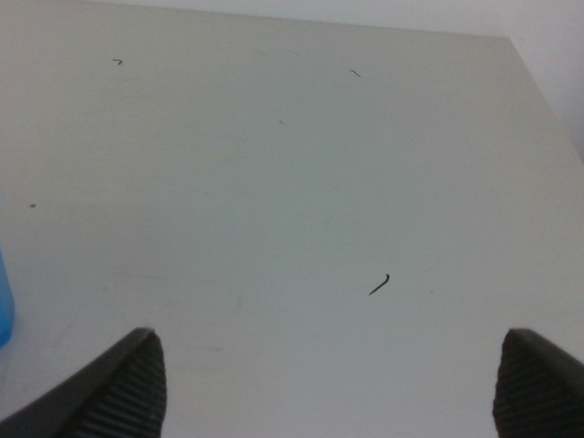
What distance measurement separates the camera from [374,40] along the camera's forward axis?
0.550m

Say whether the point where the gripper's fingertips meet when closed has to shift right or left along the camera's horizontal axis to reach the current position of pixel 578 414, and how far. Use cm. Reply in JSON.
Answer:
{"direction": "right", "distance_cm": 3.5}

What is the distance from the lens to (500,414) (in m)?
0.116

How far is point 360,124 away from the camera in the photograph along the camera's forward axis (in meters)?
0.426

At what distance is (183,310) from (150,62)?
0.276 meters

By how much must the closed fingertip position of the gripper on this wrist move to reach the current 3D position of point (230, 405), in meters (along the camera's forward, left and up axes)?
(0.124, 0.036, -0.050)

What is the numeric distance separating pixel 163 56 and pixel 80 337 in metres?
0.301

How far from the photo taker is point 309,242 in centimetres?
32.4

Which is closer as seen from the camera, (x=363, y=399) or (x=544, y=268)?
(x=363, y=399)

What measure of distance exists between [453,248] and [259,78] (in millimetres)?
234

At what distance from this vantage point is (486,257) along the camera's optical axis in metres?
0.324

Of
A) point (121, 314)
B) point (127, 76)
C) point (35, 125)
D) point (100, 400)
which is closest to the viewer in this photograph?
point (100, 400)

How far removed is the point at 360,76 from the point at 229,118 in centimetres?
14.0

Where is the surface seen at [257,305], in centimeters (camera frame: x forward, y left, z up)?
(28.6, 1.8, -4.5)

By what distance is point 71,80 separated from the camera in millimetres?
444

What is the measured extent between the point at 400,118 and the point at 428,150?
46 millimetres

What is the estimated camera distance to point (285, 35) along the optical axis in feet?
1.784

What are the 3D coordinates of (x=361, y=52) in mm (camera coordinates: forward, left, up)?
(526, -67, 159)

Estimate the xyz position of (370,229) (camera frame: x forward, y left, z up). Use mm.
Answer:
(335, -48, -6)

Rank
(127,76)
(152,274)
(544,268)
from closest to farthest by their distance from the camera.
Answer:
(152,274) < (544,268) < (127,76)

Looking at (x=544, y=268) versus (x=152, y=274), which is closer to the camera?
(x=152, y=274)

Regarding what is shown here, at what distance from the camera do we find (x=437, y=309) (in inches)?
11.47

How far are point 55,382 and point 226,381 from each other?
0.245ft

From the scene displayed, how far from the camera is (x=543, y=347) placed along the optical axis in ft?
0.338

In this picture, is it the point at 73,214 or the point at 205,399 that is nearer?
the point at 205,399

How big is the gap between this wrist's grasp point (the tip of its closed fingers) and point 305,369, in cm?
14.6

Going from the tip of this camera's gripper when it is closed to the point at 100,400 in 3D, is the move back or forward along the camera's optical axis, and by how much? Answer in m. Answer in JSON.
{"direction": "back", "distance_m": 0.033}
